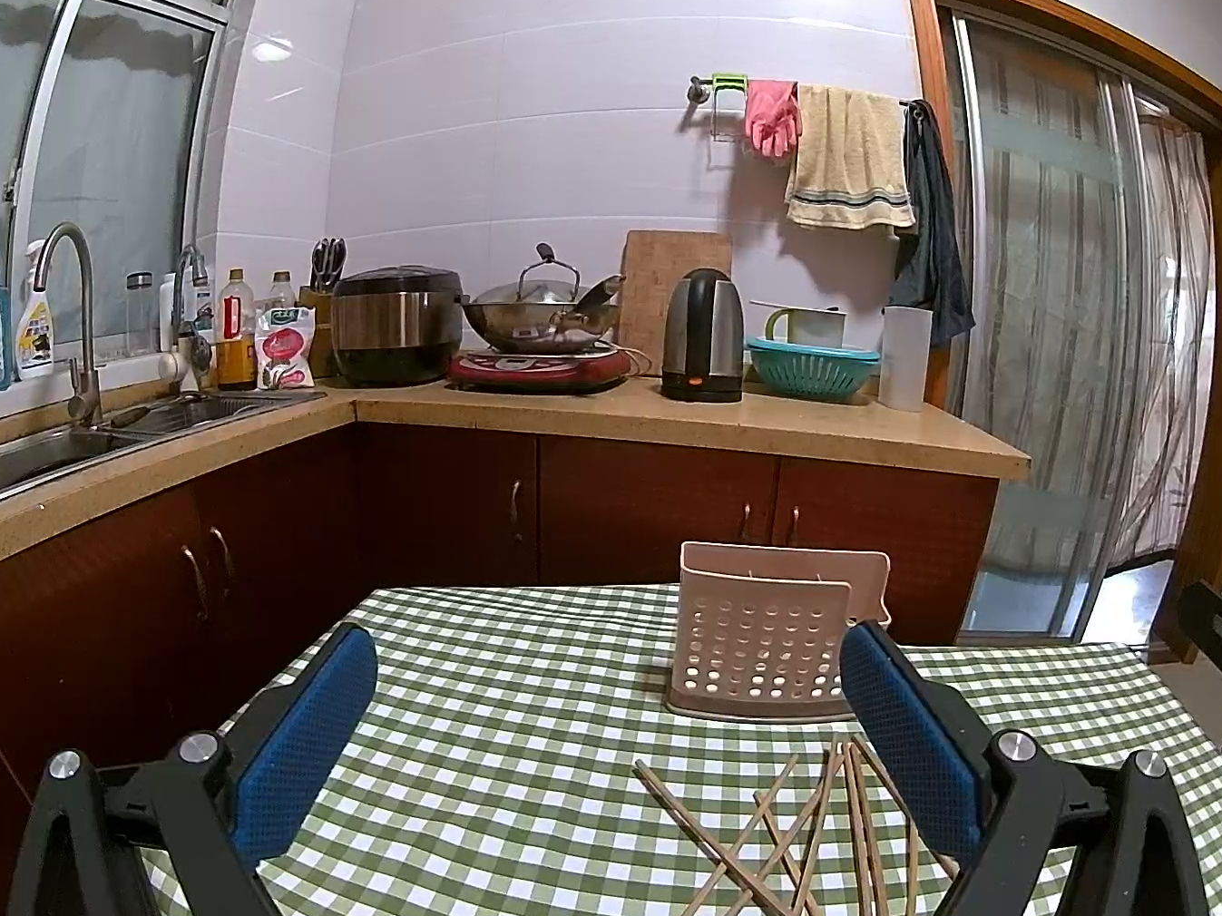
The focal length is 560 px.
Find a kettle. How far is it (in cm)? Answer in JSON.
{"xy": [703, 336], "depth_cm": 91.3}
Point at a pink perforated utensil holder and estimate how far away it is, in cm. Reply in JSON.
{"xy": [769, 645], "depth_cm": 42.9}
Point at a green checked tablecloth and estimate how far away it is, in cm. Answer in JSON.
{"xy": [502, 794], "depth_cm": 36.3}
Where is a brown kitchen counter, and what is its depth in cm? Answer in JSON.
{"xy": [701, 423], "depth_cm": 78.9}
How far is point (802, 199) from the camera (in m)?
1.122
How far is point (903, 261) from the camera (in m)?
1.115
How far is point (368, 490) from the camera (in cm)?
96.6
